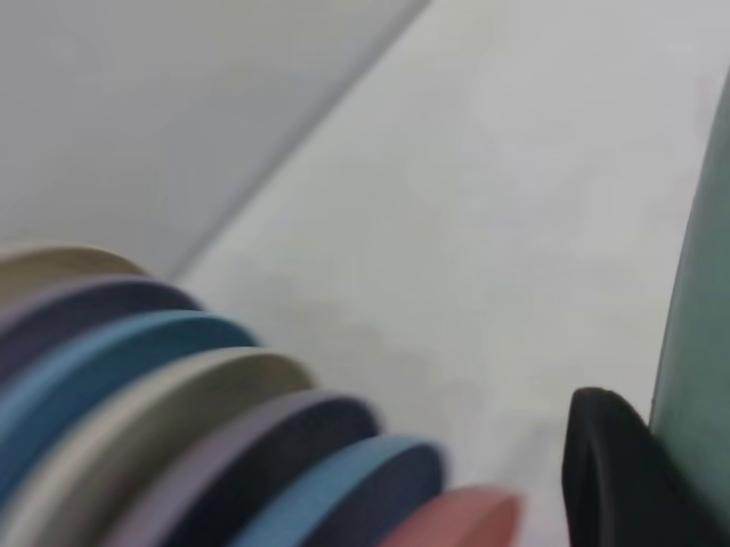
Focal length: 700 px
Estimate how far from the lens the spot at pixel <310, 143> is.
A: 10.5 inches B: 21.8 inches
B
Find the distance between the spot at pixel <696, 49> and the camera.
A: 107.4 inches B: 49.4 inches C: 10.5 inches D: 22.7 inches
D
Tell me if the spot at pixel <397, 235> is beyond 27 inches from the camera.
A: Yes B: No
B
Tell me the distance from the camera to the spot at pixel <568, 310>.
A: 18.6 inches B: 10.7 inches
A
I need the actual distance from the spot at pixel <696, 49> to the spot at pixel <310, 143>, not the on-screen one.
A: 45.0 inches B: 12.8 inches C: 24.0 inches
B
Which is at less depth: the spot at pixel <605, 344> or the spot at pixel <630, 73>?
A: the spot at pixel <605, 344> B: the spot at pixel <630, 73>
A
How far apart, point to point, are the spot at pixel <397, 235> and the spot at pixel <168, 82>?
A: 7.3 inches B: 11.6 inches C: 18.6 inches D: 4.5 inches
A
